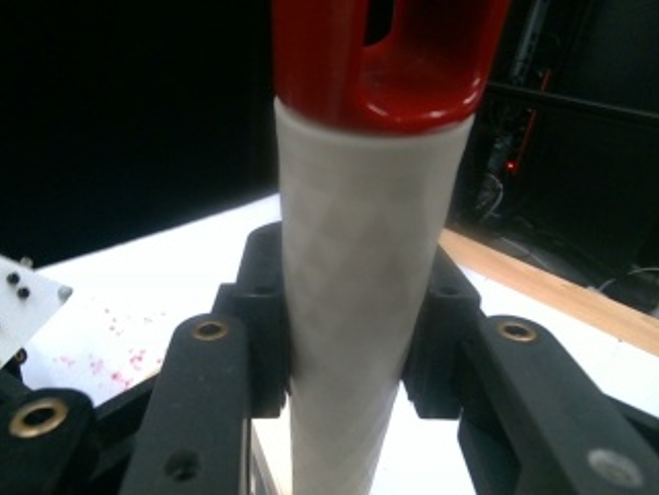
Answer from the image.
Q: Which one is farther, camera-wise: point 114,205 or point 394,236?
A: Point 114,205 is further.
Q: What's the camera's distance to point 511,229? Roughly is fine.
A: 1973 mm, roughly.
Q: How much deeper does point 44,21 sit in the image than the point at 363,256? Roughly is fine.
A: 760 mm, approximately.
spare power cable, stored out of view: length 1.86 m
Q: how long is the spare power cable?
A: 1.86 m
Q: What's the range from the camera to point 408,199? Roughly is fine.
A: Around 60 mm.
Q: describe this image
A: A black two-jaw gripper holds an off-white textured handle with a glossy red end over a white table with reddish specks on it.
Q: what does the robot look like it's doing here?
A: It's gripping a handled tool upright over a white table, possibly to clean up the reddish specks.
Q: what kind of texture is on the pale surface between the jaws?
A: faint diamond pattern
